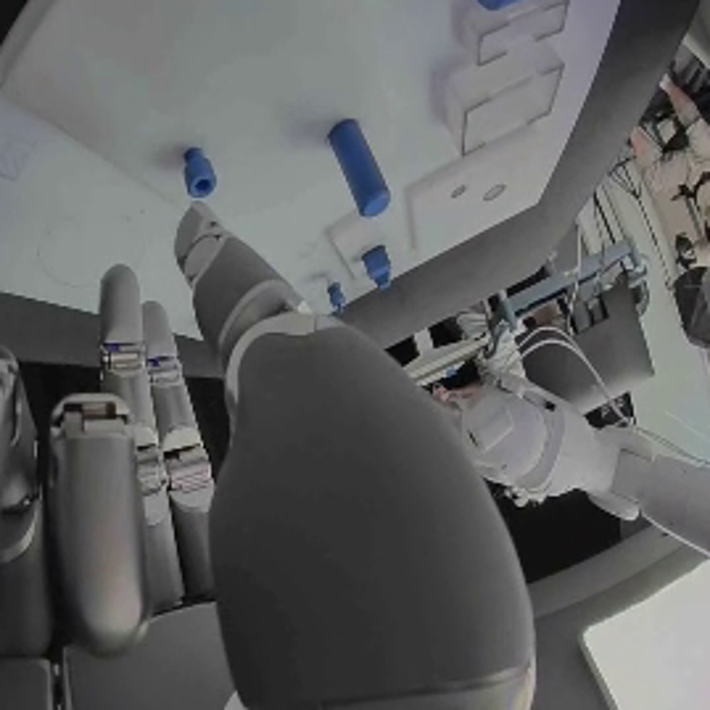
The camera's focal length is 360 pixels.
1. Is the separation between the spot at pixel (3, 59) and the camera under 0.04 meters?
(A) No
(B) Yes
A
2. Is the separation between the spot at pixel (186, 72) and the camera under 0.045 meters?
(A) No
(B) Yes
A
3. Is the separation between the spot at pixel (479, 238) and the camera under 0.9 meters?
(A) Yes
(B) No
A
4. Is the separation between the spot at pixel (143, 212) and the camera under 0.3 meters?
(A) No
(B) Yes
B
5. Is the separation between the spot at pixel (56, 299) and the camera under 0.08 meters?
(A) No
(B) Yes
A
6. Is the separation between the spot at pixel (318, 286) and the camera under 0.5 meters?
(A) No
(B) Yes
B
